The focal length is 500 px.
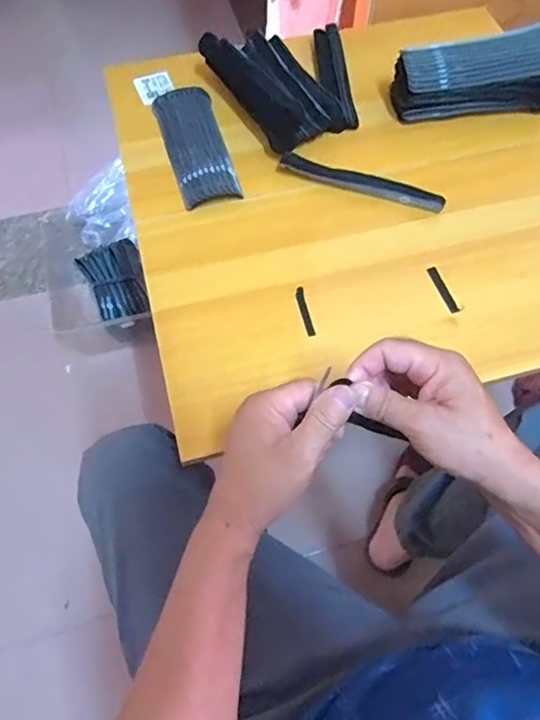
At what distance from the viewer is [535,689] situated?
0.326m

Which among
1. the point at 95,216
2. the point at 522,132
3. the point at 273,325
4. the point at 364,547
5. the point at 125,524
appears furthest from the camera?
the point at 95,216

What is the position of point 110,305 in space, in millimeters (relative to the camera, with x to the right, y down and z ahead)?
(-327, -111, 1030)

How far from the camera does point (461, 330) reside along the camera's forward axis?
529 millimetres

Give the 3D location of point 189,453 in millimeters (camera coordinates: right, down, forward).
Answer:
(-75, 87, 469)

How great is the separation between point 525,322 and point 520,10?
2.545 ft

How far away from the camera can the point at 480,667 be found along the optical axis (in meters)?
0.359

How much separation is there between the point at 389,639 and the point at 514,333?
0.336 metres

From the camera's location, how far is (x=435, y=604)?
0.503 m

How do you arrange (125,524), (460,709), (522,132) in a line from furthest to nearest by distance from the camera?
(522,132) > (125,524) > (460,709)

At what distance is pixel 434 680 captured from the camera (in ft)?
1.145

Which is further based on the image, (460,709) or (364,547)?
(364,547)

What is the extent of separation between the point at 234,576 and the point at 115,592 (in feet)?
0.640

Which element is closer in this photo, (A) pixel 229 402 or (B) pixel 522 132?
(A) pixel 229 402

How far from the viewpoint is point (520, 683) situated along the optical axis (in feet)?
1.099

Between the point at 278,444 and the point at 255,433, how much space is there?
0.71 inches

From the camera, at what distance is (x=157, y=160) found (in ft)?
2.119

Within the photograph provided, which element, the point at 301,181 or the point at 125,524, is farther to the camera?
the point at 301,181

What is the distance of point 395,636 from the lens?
0.486 m

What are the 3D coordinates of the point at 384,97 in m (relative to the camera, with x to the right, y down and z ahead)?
(0.158, -0.361, 0.692)

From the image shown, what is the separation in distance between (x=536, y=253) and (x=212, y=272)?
0.367m

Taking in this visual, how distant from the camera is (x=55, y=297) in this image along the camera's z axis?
1062 millimetres

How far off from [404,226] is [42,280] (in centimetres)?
86.0
